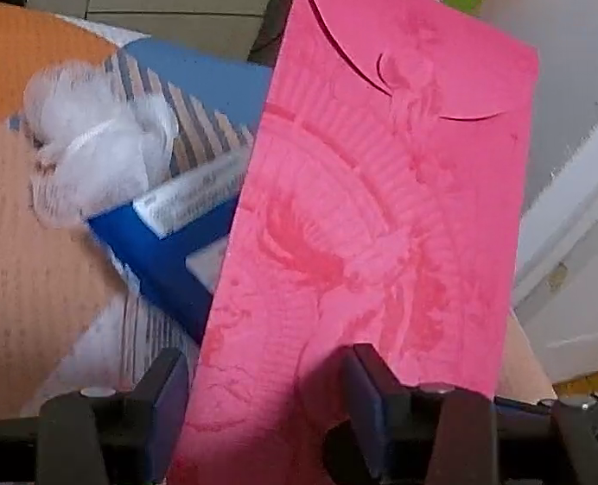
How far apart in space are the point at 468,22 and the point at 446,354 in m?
0.106

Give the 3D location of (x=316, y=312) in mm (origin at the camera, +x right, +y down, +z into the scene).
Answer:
(5, 19, 172)

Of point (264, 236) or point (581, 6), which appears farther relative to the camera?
point (581, 6)

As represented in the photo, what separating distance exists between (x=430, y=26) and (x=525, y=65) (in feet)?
0.119

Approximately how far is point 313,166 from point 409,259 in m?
0.038

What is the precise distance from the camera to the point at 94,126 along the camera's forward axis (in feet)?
0.939

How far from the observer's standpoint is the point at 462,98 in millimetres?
196

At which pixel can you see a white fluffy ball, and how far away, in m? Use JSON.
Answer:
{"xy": [99, 137], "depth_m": 0.285}

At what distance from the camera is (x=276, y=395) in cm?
16.2

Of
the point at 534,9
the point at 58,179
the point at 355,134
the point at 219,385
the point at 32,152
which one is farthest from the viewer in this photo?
the point at 534,9

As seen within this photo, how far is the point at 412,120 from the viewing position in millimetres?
191

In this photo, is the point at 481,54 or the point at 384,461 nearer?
the point at 384,461

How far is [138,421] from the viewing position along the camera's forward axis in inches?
4.16

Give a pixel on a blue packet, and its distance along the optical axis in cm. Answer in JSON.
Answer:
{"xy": [169, 232], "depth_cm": 26.0}

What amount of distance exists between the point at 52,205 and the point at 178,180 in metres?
0.064

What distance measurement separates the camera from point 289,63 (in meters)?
0.184

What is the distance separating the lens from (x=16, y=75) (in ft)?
1.158

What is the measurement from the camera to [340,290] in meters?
0.175

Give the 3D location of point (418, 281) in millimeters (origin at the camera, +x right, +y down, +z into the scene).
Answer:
(34, 11, 183)
